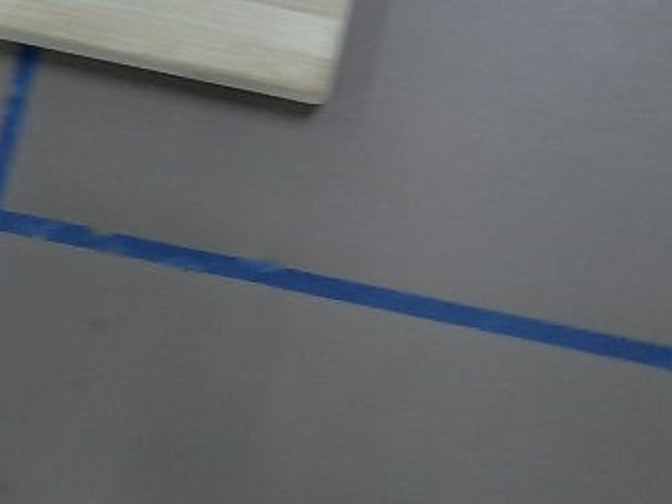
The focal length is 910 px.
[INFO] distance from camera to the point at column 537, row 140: 42.2 cm
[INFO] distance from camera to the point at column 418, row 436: 40.5 cm
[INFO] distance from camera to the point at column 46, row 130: 41.7 cm
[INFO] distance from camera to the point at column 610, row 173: 42.0 cm
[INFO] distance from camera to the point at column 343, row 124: 42.1 cm
